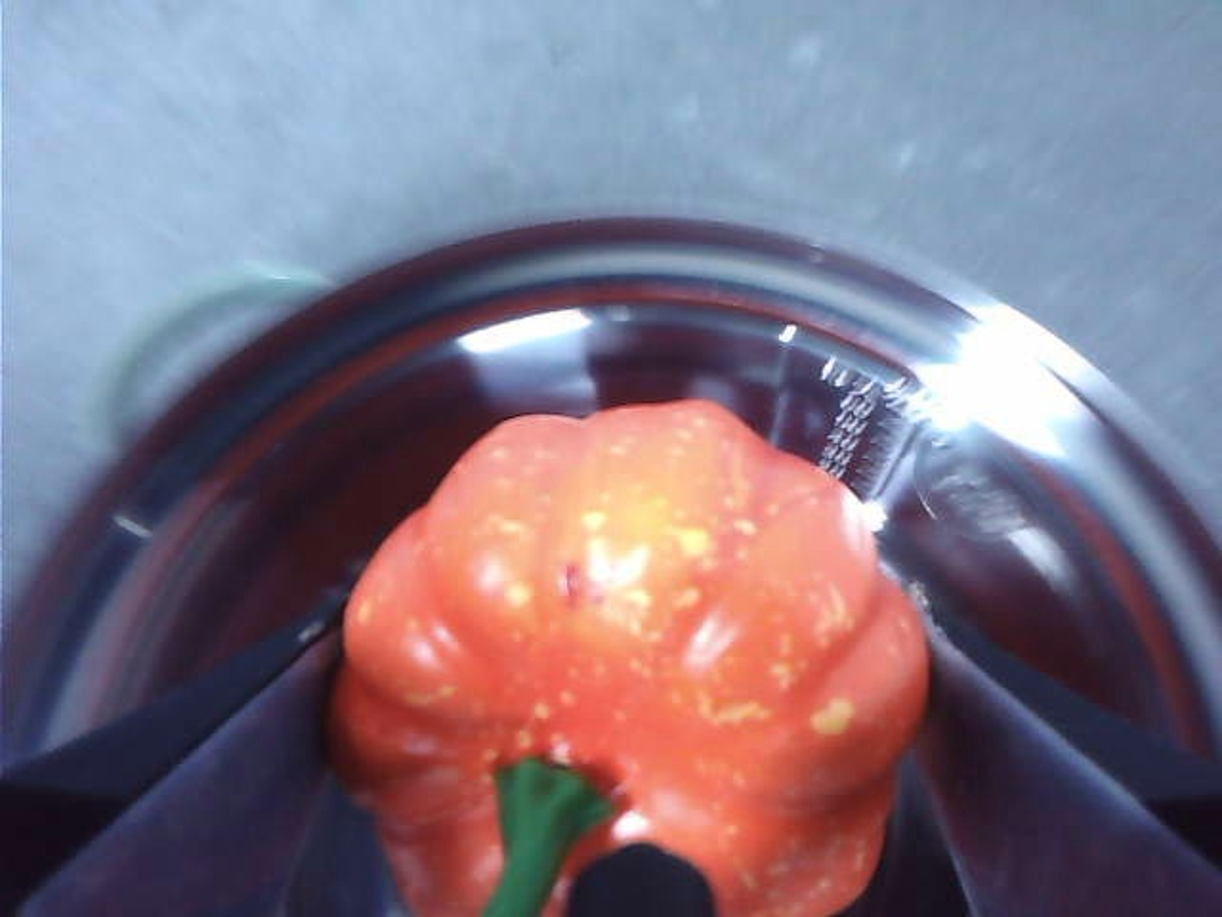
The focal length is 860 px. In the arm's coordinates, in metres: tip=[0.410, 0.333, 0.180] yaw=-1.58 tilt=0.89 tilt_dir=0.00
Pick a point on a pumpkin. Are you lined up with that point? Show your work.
Pumpkin: pixel (640, 648)
Spot straight below the gripper: (625, 622)
Gap right in the image ≈ 0.001 m
Gap up in the image ≈ -0.016 m
Image right, in the arm's axes = (cos(yaw), sin(yaw)) = (cos(-1.58), sin(-1.58)) = (-0.009, -1.000)
Image up, in the arm's axes = (-sin(yaw), cos(yaw)) = (1.000, -0.009)
Move = gap right * image right + gap up * image up = 0.001 * (-0.009, -1.000) + (-0.016) * (1.000, -0.009) = (-0.016, -0.001) m
Target = tip + move = (0.410, 0.333) + (-0.016, -0.001) = (0.394, 0.332) m
Distance to move = sqrt((-0.016)^2 + (-0.001)^2) = 0.016 m
Lined up (within 0.02 m)? 0.016 < 0.02, so yes
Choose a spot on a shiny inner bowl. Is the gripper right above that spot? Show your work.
Shiny inner bowl: pixel (1032, 516)
Spot straight below the gripper: (625, 622)
Gap right in the image ≈ 0.088 m
Gap up in the image ≈ 0.038 m
Image right, in the arm's axes = (cos(yaw), sin(yaw)) = (cos(-1.58), sin(-1.58)) = (-0.009, -1.000)
Image up, in the arm's axes = (-sin(yaw), cos(yaw)) = (1.000, -0.009)
Move = gap right * image right + gap up * image up = 0.088 * (-0.009, -1.000) + 0.038 * (1.000, -0.009) = (0.037, -0.088) m
Target = tip + move = (0.410, 0.333) + (0.037, -0.088) = (0.447, 0.245) m
Distance to move = sqrt(0.037^2 + (-0.088)^2) = 0.095 m
Lined up (within 0.02 m)? 0.095 >= 0.02, so no
